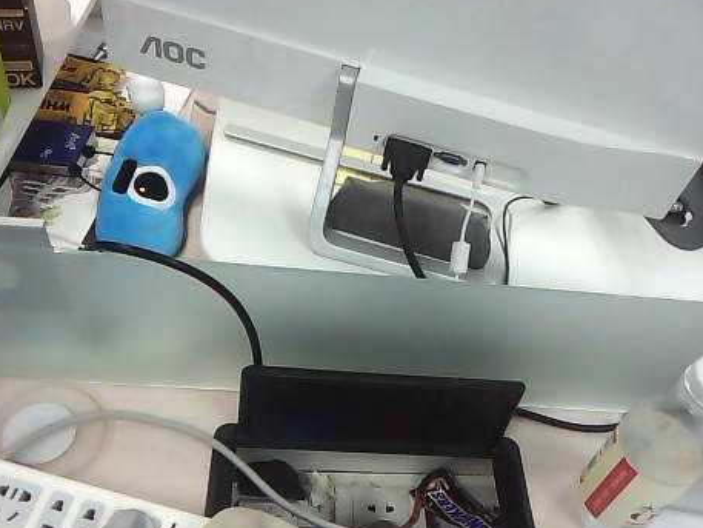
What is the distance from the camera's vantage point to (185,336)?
56.7cm

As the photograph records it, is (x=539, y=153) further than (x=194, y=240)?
No

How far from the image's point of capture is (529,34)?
1.781ft

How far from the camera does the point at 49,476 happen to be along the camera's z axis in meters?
0.50

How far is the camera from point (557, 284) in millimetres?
697

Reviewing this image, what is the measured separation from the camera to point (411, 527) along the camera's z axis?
0.57 meters

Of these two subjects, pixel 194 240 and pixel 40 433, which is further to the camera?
pixel 194 240

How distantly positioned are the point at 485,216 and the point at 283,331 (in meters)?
0.27

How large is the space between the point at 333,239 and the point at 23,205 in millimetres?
305

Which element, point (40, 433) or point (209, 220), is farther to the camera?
point (209, 220)

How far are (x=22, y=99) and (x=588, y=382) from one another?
61.2 cm

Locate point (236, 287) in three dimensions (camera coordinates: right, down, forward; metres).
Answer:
(-0.085, 0.017, 0.515)

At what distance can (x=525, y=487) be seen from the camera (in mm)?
587

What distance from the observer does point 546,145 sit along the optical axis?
59.2 cm

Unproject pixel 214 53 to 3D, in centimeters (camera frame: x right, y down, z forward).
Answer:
(-11.9, -18.4, 62.0)

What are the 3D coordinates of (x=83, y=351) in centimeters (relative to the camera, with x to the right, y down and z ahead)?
(-21.9, 7.2, 57.9)

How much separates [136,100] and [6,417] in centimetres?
35.6

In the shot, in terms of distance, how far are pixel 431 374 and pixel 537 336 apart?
9.9 cm

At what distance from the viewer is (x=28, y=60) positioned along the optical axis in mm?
709

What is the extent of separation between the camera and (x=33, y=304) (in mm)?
531

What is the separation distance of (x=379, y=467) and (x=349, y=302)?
0.17 m
